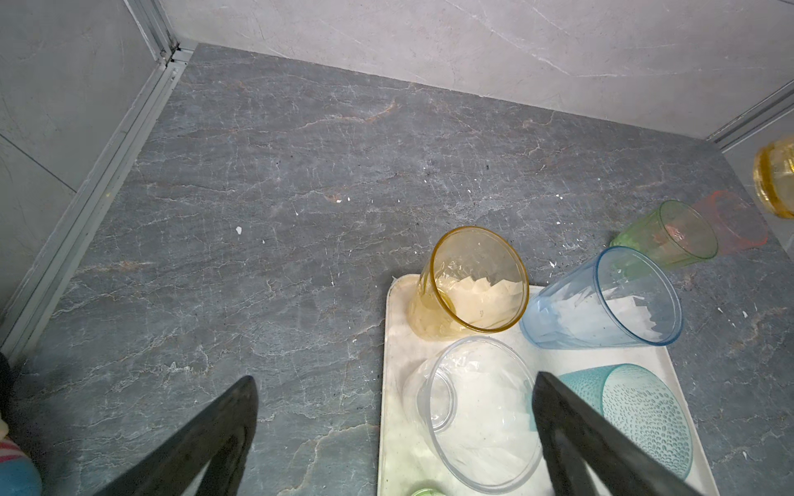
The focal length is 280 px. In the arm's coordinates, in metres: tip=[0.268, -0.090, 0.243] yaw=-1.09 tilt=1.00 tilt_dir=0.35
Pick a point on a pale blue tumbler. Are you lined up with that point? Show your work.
Pale blue tumbler: at (632, 314)
Spot straight below the gripper: (353, 402)
Gap right in the image ~ 0.264 m
Gap up in the image ~ 0.072 m
Image right, in the arm's axes = (cos(yaw), sin(yaw)) = (cos(-1.09), sin(-1.09)) = (0.462, -0.887)
Image up, in the arm's axes = (-sin(yaw), cos(yaw)) = (0.887, 0.462)
Move = gap right * image right + gap up * image up = 0.264 * (0.462, -0.887) + 0.072 * (0.887, 0.462) = (0.186, -0.201) m
Goal = tip + move = (0.268, -0.090) + (0.186, -0.201) = (0.454, -0.291) m
Length of the move = sqrt(0.186**2 + (-0.201)**2) = 0.274 m
Lined up (within 0.02 m)? 0.274 >= 0.02, so no
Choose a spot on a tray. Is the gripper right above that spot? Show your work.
Tray: at (412, 469)
Spot straight below the gripper: (353, 402)
Gap right in the image ~ 0.062 m
Gap up in the image ~ -0.054 m
Image right, in the arm's axes = (cos(yaw), sin(yaw)) = (cos(-1.09), sin(-1.09)) = (0.462, -0.887)
Image up, in the arm's axes = (-sin(yaw), cos(yaw)) = (0.887, 0.462)
Move = gap right * image right + gap up * image up = 0.062 * (0.462, -0.887) + (-0.054) * (0.887, 0.462) = (-0.019, -0.080) m
Goal = tip + move = (0.268, -0.090) + (-0.019, -0.080) = (0.249, -0.170) m
Length of the move = sqrt((-0.019)**2 + (-0.080)**2) = 0.082 m
Lined up (within 0.02 m)? 0.082 >= 0.02, so no
